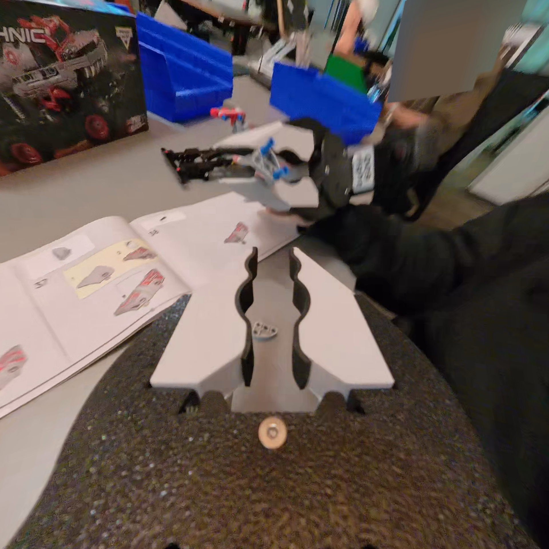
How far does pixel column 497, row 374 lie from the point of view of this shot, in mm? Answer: 199 millimetres.
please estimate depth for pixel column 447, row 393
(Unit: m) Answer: 0.061 metres.
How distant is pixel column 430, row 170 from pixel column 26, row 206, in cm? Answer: 39.5 centimetres.
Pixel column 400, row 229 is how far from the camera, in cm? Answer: 32.7 centimetres.
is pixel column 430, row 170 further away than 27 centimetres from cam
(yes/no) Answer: No.
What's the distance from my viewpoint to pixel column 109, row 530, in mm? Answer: 38 millimetres.
